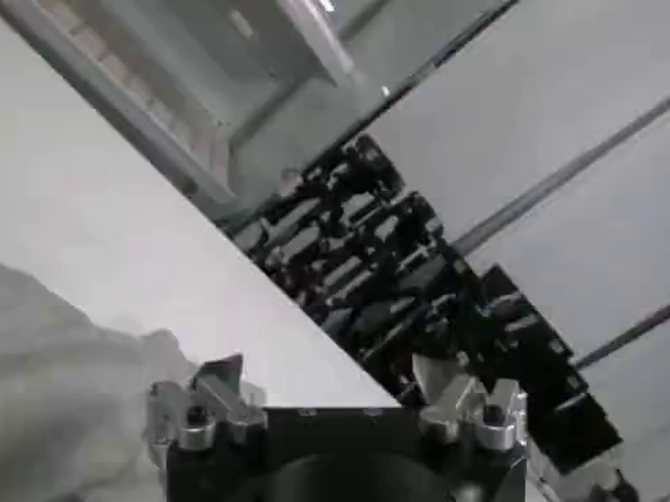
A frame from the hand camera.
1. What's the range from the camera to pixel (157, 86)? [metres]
1.011
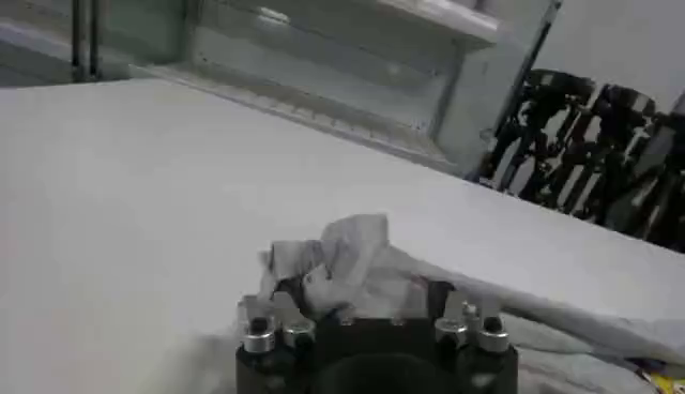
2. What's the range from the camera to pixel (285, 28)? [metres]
1.188
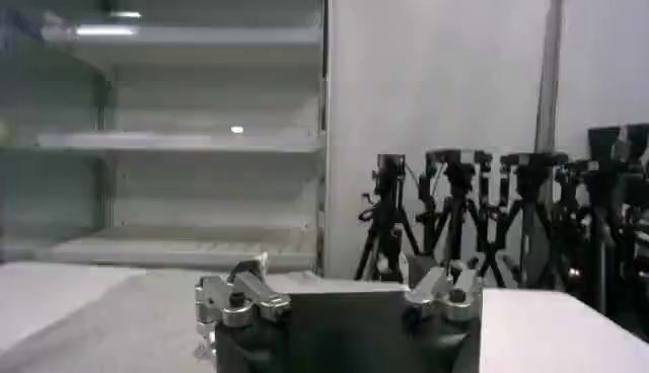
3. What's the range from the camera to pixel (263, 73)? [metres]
1.420
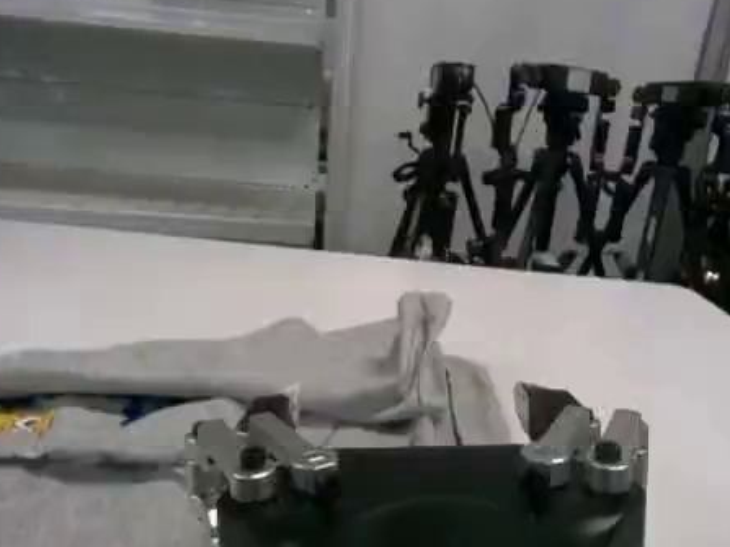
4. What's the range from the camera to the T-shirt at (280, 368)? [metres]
0.371
